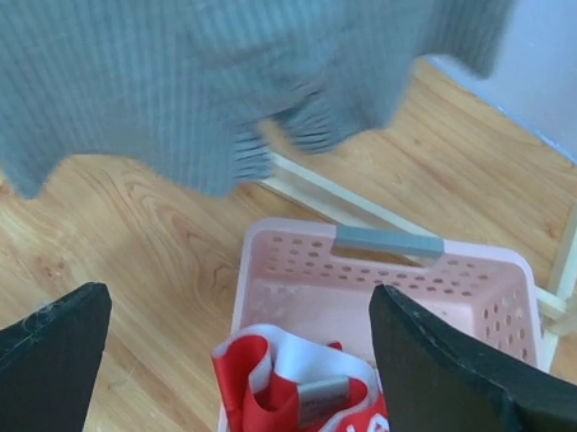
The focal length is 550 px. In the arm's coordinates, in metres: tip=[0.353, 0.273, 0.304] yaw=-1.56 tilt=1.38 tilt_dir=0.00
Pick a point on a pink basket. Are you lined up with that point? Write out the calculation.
Pink basket: pixel (304, 287)
Spot straight below the gripper: (220, 427)
Offset right in the image ≈ 0.066 m
Offset up in the image ≈ 0.125 m
Image right, in the arm's axes = (cos(yaw), sin(yaw)) = (cos(-1.56), sin(-1.56)) = (0.011, -1.000)
Image up, in the arm's axes = (-sin(yaw), cos(yaw)) = (1.000, 0.011)
Move = offset right × image right + offset up × image up = 0.066 × (0.011, -1.000) + 0.125 × (1.000, 0.011) = (0.126, -0.065) m
Goal = tip + move = (0.353, 0.273) + (0.126, -0.065) = (0.479, 0.208) m
Distance to move = √(0.126² + (-0.065)²) = 0.142 m
Lined up (within 0.02 m)? 0.142 ≥ 0.02, so no
